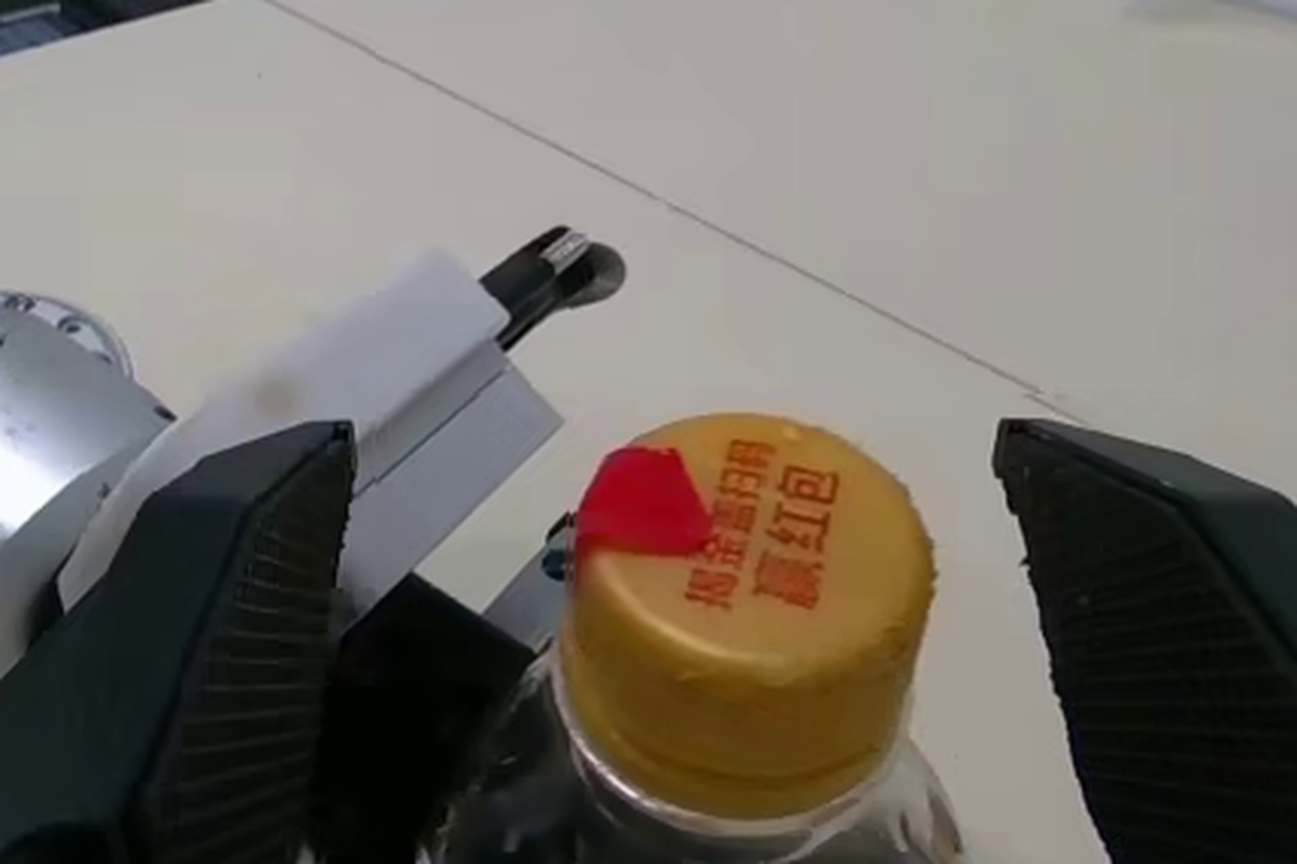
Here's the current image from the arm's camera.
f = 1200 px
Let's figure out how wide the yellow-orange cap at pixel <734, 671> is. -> About 2.6 cm
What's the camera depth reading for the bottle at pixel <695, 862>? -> About 10.0 cm
